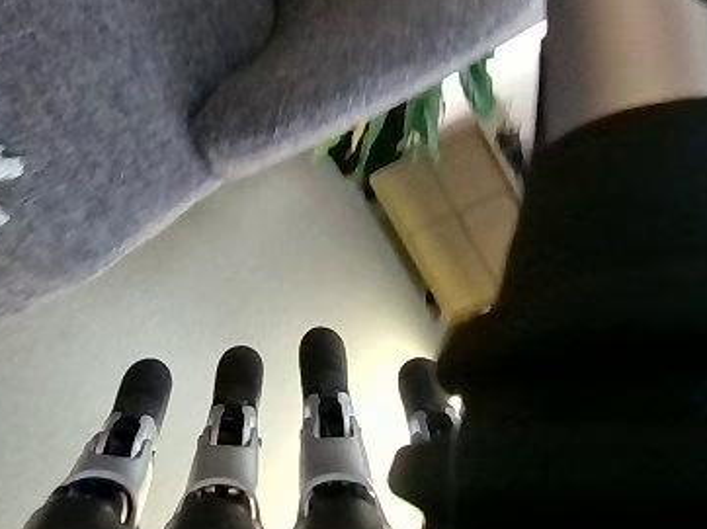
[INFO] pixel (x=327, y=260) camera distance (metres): 1.596
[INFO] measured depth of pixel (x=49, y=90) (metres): 0.439
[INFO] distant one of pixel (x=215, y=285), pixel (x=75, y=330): pixel (x=215, y=285)
